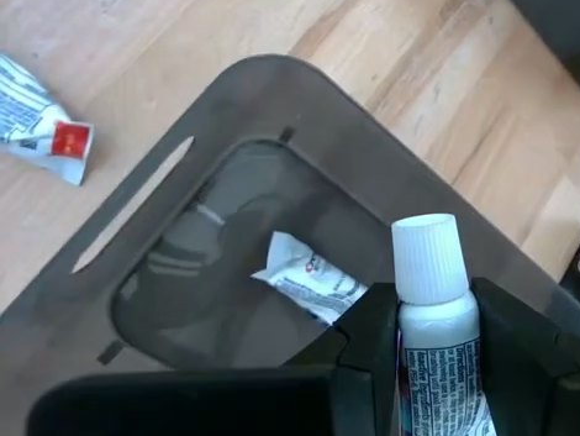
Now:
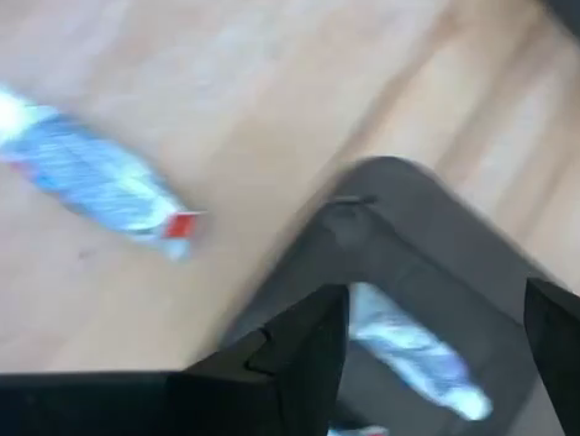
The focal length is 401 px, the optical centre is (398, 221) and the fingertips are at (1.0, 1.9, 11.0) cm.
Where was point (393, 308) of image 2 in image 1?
[309, 253]
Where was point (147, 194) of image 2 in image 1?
[28, 103]
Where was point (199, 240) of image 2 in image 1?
[96, 164]
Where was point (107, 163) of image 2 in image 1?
out of view
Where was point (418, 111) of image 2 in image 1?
[349, 49]
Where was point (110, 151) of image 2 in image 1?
out of view
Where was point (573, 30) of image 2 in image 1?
out of view
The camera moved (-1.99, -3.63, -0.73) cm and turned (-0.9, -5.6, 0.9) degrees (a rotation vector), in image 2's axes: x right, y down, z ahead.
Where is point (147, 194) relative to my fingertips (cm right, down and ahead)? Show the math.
In image 1: (28, 103)
Lens distortion: small
With the camera's turn undone = (28, 103) rotated by (0.9, 5.6, -0.9) degrees = (92, 111)
Parallax in y = 111 - 194 = -83 px
Pixels from centre = 111 - 221 = -110 px
Depth = (focal length * move down - pixels from centre * move ahead) / parallax = (401 * (-3.63) - (-110) * (-0.73)) / (-83) = (-1455.63 - 80.3) / (-83) = -1535.93 / (-83) = 18.5 cm
Right of the camera ≈ -11.7 cm
Down from the camera ≈ -1.3 cm
From the fingertips = (right, down, depth) - fingertips = (-11.7, -1.3, 18.5) - (1.0, 1.9, 11.0) = (-12.7, -3.2, 7.5) cm
Between the fingers? no
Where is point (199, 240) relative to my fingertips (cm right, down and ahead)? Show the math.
In image 1: (96, 164)
Lens distortion: small
With the camera's turn undone = (96, 164) rotated by (0.9, 5.6, -0.9) degrees = (152, 166)
Parallax in y = 166 - 240 = -74 px
Pixels from centre = 166 - 221 = -55 px
Depth = (focal length * move down - pixels from centre * move ahead) / parallax = (401 * (-3.63) - (-55) * (-0.73)) / (-74) = (-1455.63 - 40.15) / (-74) = -1495.78 / (-74) = 20.2 cm
Right of the camera = (x - centre x) * depth / focal length = (199 - 398) * 20.2 / 401 = -10.0 cm
Down from the camera = (y - centre y) * depth / focal length = (240 - 221) * 20.2 / 401 = 1.0 cm
From the fingertips = (right, down, depth) - fingertips = (-10.0, 1.0, 20.2) - (1.0, 1.9, 11.0) = (-11.0, -0.9, 9.2) cm
Between the fingers? no
